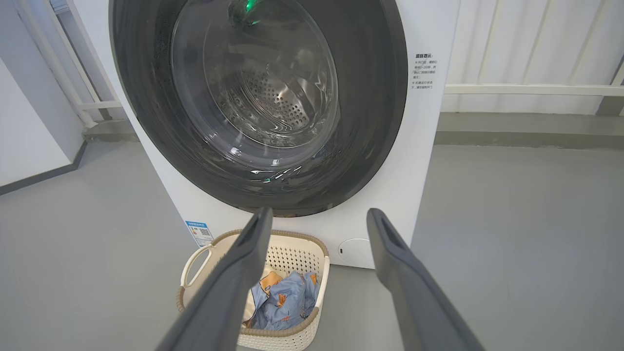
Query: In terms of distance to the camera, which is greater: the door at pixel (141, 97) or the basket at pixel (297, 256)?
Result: The basket, I'd say.
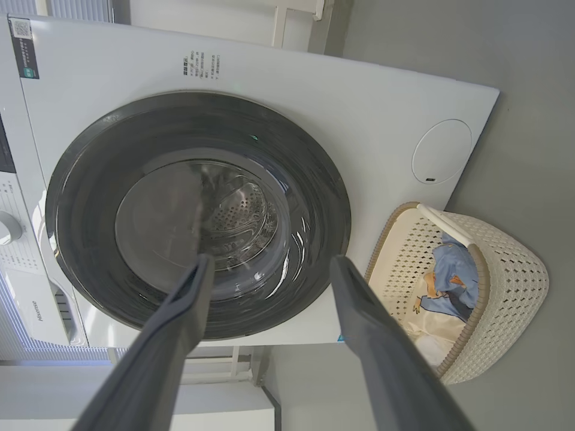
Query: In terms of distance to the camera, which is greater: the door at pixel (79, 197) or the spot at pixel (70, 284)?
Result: The spot at pixel (70, 284), I'd say.
